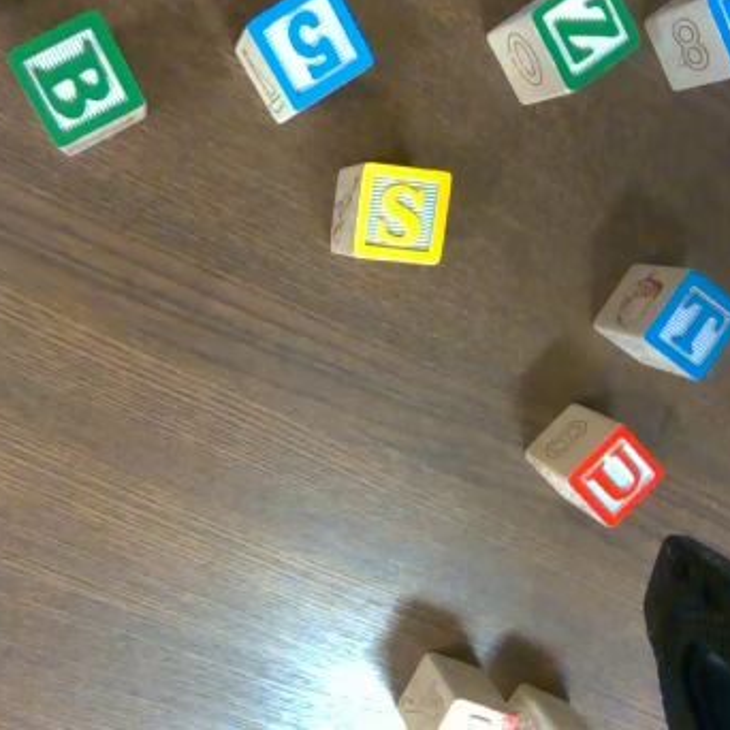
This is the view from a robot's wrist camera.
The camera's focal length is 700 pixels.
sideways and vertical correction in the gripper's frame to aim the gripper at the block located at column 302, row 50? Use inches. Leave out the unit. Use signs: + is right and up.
0.5, 2.4
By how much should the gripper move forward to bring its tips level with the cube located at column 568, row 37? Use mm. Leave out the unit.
173
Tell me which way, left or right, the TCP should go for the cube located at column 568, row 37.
right
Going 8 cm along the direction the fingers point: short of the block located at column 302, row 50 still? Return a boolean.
True
